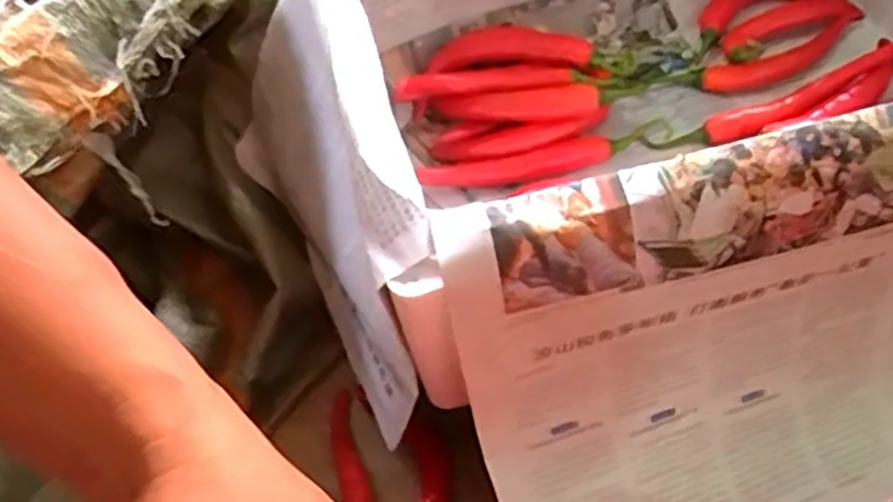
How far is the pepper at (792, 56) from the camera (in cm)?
56.6
